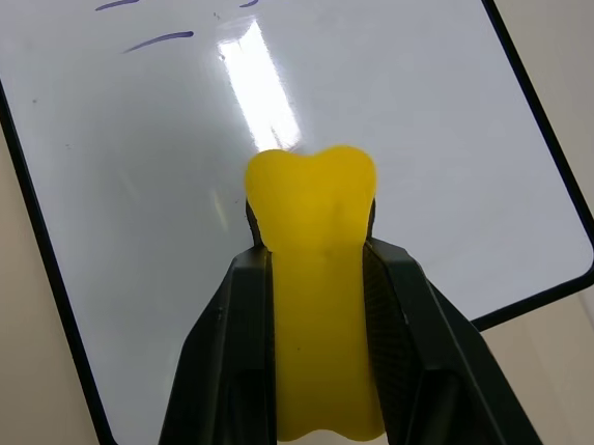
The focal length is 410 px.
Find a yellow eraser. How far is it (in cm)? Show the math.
Location: (312, 230)
Edge pixels: (310, 155), (318, 429)
Size in pixels = √((318 - 310)² + (429 - 155)²) = 274 px
Physical size ≈ 5.9 cm
Depth = focal length · physical size / size in pixels = 410 · 5.9 / 274 = 8.8 cm
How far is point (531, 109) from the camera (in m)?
0.188
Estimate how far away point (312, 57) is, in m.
0.188
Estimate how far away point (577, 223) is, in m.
0.185
